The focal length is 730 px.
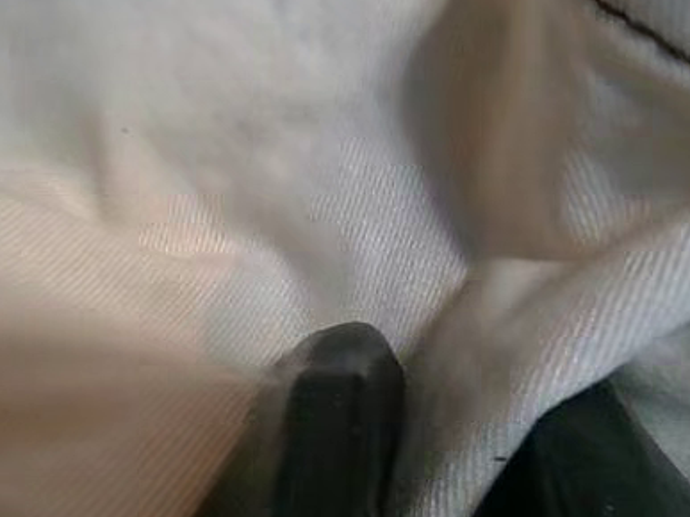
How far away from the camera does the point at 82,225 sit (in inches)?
4.36

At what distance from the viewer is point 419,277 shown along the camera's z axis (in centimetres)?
9.8

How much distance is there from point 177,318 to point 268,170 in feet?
0.083

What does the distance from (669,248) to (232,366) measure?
0.058 meters

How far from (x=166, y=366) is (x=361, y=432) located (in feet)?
0.137

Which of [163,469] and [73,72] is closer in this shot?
[163,469]

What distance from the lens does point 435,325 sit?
9.5 cm

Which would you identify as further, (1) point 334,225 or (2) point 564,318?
(1) point 334,225

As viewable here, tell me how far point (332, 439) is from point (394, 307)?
0.129ft

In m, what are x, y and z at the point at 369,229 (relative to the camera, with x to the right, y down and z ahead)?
(0.004, -0.004, 0.103)

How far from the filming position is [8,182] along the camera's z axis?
11.5 centimetres

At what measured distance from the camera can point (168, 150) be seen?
0.371 ft

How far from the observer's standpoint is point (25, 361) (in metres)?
0.100

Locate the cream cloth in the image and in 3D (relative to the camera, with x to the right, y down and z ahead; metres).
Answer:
(510,389), at (0.015, 0.012, 0.063)

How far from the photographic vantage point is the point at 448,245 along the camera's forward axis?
3.84 inches

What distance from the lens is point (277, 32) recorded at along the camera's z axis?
10.9 cm

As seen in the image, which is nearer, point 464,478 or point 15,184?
point 464,478

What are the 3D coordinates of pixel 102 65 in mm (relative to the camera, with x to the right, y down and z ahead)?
(-38, -30, 116)
